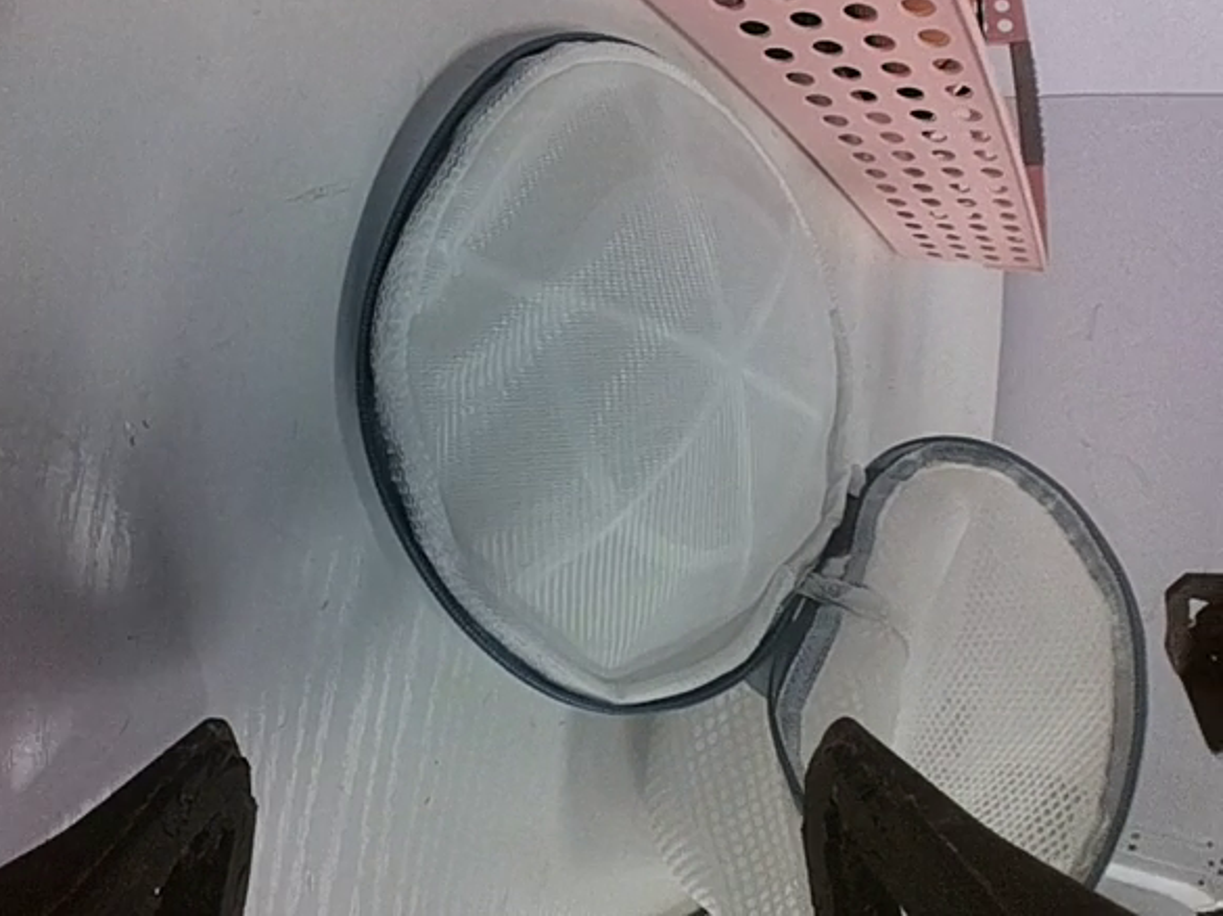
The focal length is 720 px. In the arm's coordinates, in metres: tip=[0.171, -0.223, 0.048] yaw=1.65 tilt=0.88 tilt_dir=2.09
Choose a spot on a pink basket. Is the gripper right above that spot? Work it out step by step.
Pink basket: pixel (839, 15)
Spot straight below the gripper: (351, 670)
Gap right in the image ≈ 0.108 m
Gap up in the image ≈ 0.143 m
Image right, in the arm's axes = (cos(yaw), sin(yaw)) = (cos(1.65), sin(1.65)) = (-0.079, 0.997)
Image up, in the arm's axes = (-sin(yaw), cos(yaw)) = (-0.997, -0.079)
Move = gap right × image right + gap up × image up = 0.108 × (-0.079, 0.997) + 0.143 × (-0.997, -0.079) = (-0.151, 0.096) m
Target = tip + move = (0.171, -0.223) + (-0.151, 0.096) = (0.020, -0.127) m
Length of the move = √((-0.151)² + 0.096²) = 0.179 m
Lined up (within 0.02 m)? 0.179 ≥ 0.02, so no
